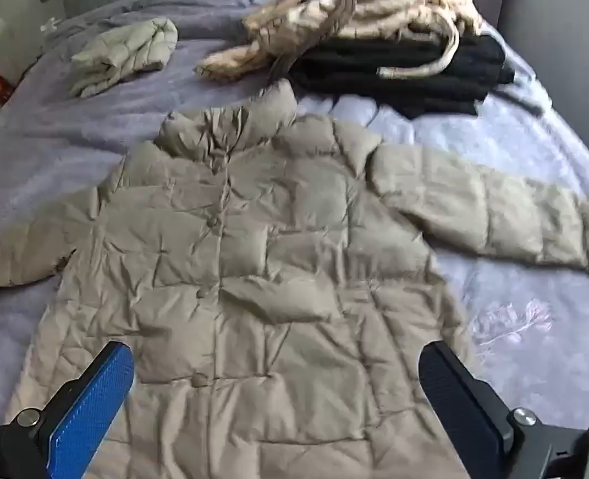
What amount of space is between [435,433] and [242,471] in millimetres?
174

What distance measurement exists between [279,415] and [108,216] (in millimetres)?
383

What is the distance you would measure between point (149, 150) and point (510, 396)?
2.010 feet

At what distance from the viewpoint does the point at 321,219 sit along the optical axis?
405mm

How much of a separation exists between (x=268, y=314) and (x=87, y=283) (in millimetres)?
264

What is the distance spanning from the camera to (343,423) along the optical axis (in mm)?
263

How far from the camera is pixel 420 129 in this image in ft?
1.751

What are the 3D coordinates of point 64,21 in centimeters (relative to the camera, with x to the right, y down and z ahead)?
(-114.3, -112.6, 113.9)

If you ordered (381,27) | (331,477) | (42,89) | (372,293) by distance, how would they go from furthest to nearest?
(42,89)
(381,27)
(372,293)
(331,477)

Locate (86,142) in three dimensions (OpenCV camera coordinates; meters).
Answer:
(-0.470, -0.224, 0.637)

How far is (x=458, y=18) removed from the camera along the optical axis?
607mm

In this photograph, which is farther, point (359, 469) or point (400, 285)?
point (400, 285)

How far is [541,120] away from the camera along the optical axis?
52.2cm

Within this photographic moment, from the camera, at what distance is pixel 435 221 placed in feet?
1.249

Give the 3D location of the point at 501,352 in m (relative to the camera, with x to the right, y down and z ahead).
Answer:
(0.235, 0.124, 0.312)

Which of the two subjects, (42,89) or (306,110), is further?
(42,89)

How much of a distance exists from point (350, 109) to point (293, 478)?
1.782 feet

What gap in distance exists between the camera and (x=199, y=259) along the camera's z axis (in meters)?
0.394

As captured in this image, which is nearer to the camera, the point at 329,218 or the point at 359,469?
the point at 359,469

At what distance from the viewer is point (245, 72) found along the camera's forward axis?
2.250ft

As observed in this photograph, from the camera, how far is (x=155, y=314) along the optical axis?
1.148ft

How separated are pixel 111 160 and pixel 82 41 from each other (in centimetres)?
105.1

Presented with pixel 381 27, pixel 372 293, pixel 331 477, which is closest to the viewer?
pixel 331 477
